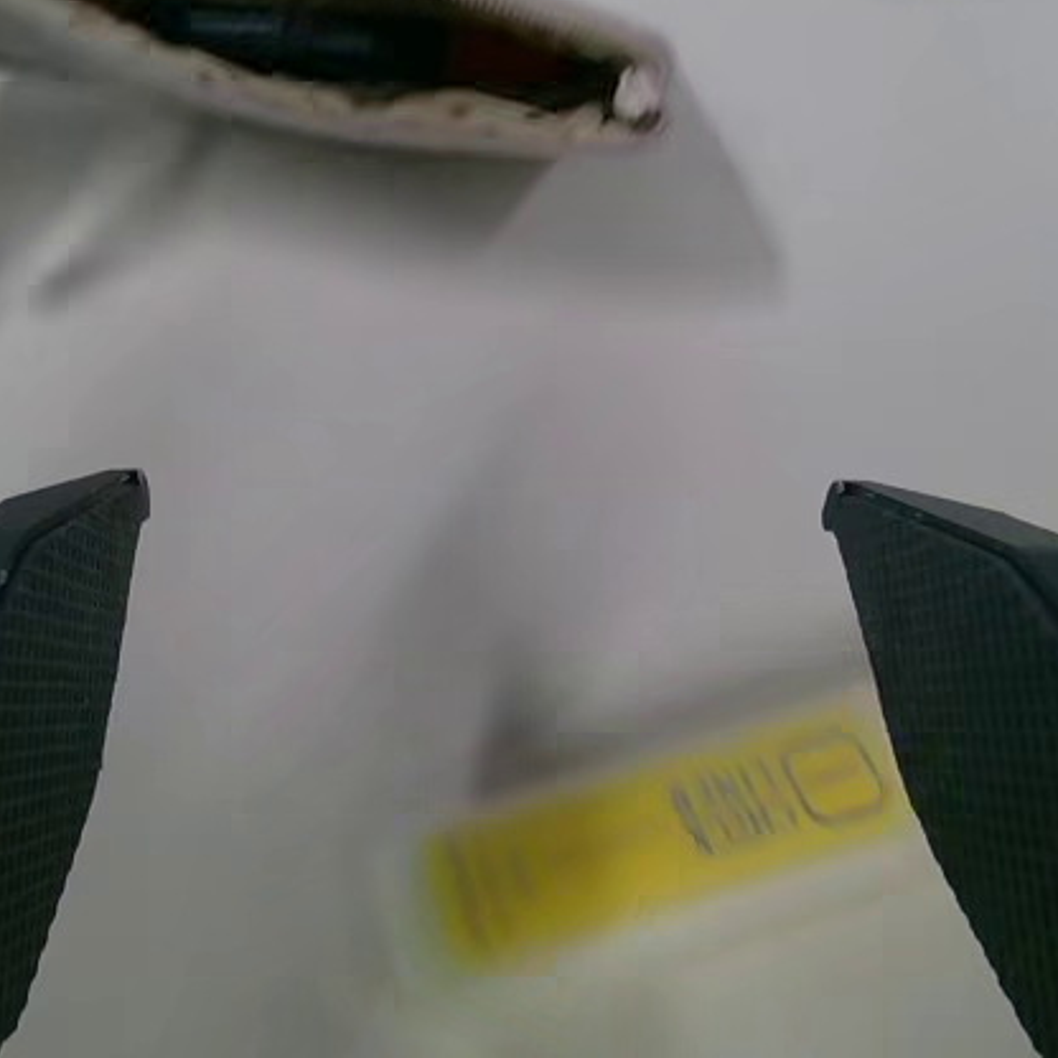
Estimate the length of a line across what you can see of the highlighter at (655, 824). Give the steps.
Actual size ≈ 1.9 cm
Edge pixels: (634, 765), (684, 901)
Size in the image = sqrt((684 - 634)^2 + (901 - 765)^2) = 145 px
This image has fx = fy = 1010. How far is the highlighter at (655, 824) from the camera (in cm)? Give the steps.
Distance = focal length * actual size / size in the image = 1010 * 1.9 / 145 = 13.2 cm
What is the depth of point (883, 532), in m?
0.09
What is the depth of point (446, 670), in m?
0.15
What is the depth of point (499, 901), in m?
0.13
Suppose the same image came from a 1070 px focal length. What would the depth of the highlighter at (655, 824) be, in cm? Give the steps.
Distance = focal length * actual size / size in the image = 1070 * 1.9 / 145 = 14.0 cm
